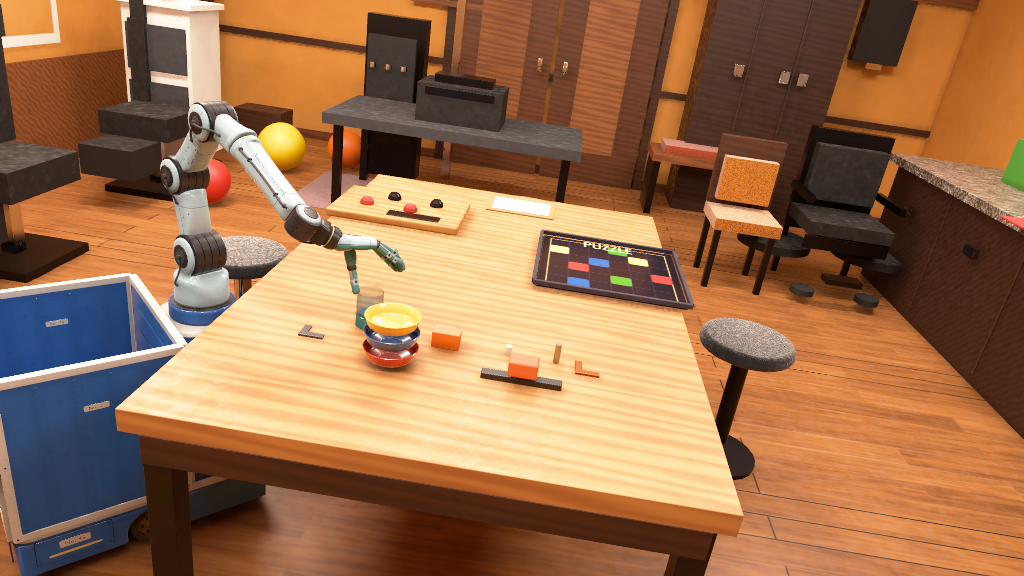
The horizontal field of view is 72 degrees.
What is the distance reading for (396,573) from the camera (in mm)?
2221

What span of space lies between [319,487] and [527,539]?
105.1 centimetres

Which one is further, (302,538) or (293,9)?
(293,9)

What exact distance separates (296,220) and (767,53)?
5.360 meters

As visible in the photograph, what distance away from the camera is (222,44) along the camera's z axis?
6968 mm

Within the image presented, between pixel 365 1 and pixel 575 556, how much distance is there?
584.2cm

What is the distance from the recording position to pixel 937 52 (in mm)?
6397

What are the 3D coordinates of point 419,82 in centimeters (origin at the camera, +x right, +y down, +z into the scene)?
(-67.9, -150.9, 519.2)

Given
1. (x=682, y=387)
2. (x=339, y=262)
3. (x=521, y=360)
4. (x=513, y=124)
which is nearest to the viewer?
(x=521, y=360)

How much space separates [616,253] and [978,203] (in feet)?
8.390

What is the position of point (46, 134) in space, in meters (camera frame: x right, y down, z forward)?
(-3.448, -1.137, 5.237)

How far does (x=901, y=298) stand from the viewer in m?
4.920

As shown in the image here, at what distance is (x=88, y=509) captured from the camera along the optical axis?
6.579 feet

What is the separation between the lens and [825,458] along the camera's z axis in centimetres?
313.6

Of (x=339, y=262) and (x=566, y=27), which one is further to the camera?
(x=566, y=27)

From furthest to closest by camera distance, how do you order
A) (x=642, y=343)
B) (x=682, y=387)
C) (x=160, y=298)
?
(x=160, y=298), (x=642, y=343), (x=682, y=387)

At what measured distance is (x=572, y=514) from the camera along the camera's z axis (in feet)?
5.126

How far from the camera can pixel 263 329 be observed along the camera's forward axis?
1981mm

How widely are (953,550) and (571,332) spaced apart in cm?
177.5

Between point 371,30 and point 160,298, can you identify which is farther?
point 371,30

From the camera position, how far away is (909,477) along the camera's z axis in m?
3.088

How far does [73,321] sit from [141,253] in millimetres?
2016

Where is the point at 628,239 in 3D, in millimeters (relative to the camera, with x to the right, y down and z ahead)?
(520, -217, 3159)
